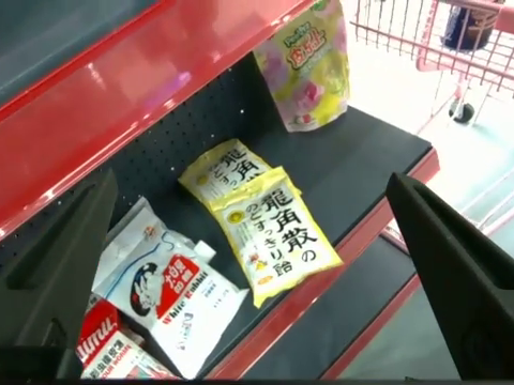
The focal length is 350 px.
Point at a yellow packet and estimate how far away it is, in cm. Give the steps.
Location: (284, 250)
Endpoints: (234, 253), (309, 214)
Apparent span = √((309 - 234)² + (253 - 214)²) = 85 px
Real span ≈ 12.4 cm
Distance from the camera = focal length × real span / apparent span = 350 × 12.4 / 85 = 51.1 cm
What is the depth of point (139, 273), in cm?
50.8
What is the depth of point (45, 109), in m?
0.14
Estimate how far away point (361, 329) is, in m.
0.81
